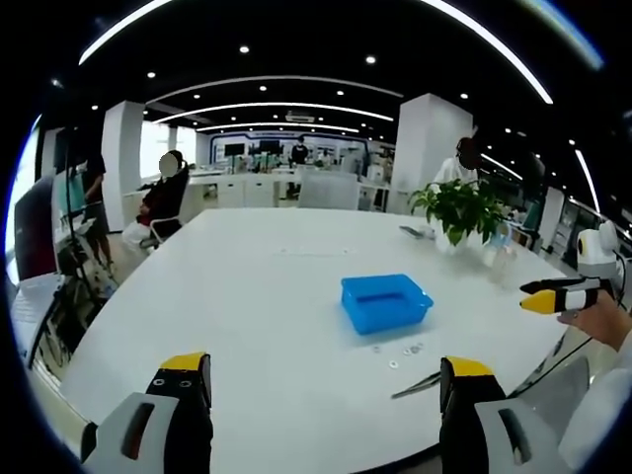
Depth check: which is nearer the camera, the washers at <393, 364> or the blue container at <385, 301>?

the washers

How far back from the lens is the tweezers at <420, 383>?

approx. 0.27 metres

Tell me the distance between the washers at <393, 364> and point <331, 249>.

approx. 0.45 metres

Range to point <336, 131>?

approx. 4.97 metres

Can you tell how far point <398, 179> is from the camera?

approx. 3.43 metres

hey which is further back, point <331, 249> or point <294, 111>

point <294, 111>

